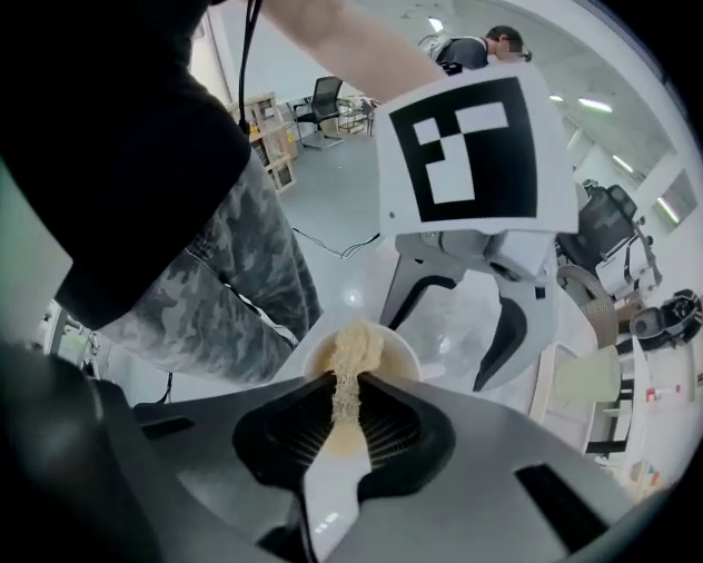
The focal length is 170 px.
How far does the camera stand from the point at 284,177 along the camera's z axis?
1301 millimetres

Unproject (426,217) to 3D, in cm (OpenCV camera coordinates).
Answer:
(3.0, -2.6, 6.3)

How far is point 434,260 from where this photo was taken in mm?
101

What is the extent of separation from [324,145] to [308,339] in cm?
247.5

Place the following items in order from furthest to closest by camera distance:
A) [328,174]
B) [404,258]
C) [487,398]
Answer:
1. [328,174]
2. [487,398]
3. [404,258]

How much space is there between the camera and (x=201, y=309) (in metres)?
0.160

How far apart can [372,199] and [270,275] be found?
1327 millimetres

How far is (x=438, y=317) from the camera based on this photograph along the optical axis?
0.205 meters

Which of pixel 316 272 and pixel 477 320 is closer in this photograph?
pixel 477 320

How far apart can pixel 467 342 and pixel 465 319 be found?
0.030m

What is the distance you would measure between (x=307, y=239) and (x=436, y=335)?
1103 millimetres

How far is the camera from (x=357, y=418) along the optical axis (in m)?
0.089

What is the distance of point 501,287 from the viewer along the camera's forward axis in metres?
0.077

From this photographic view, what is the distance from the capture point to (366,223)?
1.229 meters

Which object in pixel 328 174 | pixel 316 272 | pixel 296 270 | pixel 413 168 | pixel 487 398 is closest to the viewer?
pixel 413 168

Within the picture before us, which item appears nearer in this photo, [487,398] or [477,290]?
[487,398]

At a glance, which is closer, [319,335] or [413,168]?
[413,168]

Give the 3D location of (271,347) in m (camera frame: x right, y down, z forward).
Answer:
(-0.170, 0.141, 0.326)

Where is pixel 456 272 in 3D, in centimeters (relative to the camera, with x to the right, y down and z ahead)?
(6.4, -0.6, 9.4)

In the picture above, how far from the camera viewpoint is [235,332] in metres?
0.223

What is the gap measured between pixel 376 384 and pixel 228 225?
226mm

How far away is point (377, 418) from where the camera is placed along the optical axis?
0.074 metres

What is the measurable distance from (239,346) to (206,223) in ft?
0.637
